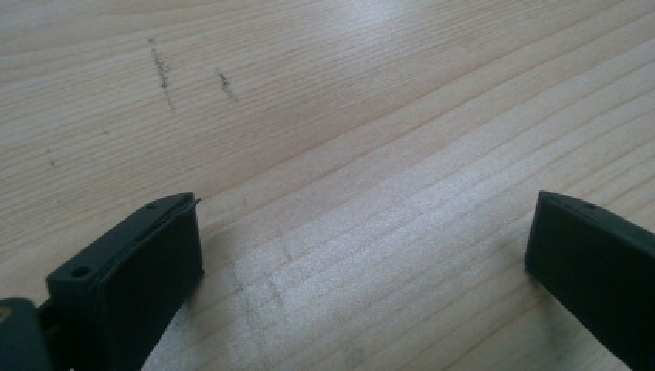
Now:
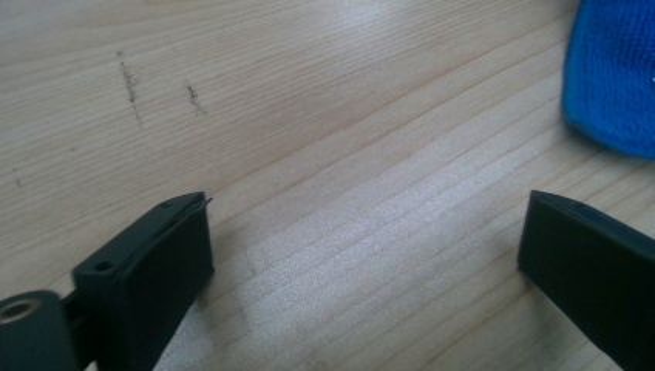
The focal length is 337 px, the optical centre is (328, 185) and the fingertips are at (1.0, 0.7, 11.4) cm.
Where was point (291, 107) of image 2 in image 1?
[323, 97]
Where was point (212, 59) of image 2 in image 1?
[243, 48]
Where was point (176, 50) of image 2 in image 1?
[208, 38]
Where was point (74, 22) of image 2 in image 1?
[106, 9]
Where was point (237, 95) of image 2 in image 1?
[269, 83]
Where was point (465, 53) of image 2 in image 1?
[496, 49]
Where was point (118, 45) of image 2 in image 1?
[149, 32]
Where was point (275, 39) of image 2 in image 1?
[306, 30]
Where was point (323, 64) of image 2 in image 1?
[355, 56]
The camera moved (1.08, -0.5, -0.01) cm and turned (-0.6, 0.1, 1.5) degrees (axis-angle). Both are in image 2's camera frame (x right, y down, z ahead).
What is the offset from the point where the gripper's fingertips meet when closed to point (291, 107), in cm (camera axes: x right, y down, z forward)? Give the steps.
Same point in image 1: (323, 97)
Lens distortion: small
Corrected for the turn = (323, 97) rotated by (0.6, -0.1, -1.5) degrees = (320, 93)
Disparity in x = 320 - 291 = 29 px
Pixels from centre = 320 - 328 = -8 px
Depth = (focal length * move right - pixels from centre * move ahead) / disparity = (337 * 1.08 - (-8) * (-0.01)) / 29 = (363.96 - 0.08) / 29 = 363.88 / 29 = 12.5 cm
Right of the camera = (x - centre x) * depth / focal length = (291 - 328) * 12.5 / 337 = -1.4 cm
Down from the camera = (y - centre y) * depth / focal length = (107 - 185) * 12.5 / 337 = -2.9 cm
Offset = (right, down, depth) - fingertips = (-1.4, -2.9, 12.5) - (1.0, 0.7, 11.4) = (-2.4, -3.6, 1.1) cm
If I closed now, would that point be between the fingertips? no
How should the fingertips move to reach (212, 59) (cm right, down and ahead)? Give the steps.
Same point in image 1: (243, 48)
Lens distortion: small
Corrected for the turn = (243, 48) rotated by (0.6, -0.1, -1.5) degrees = (238, 46)
Disparity in x = 238 - 212 = 26 px
Pixels from centre = 238 - 328 = -90 px
Depth = (focal length * move right - pixels from centre * move ahead) / disparity = (337 * 1.08 - (-90) * (-0.01)) / 26 = (363.96 - 0.9) / 26 = 363.06 / 26 = 14.0 cm
Right of the camera = (x - centre x) * depth / focal length = (212 - 328) * 14.0 / 337 = -4.8 cm
Down from the camera = (y - centre y) * depth / focal length = (59 - 185) * 14.0 / 337 = -5.2 cm
Offset = (right, down, depth) - fingertips = (-4.8, -5.2, 14.0) - (1.0, 0.7, 11.4) = (-5.8, -5.9, 2.6) cm
If I closed now, would that point be between the fingertips? no
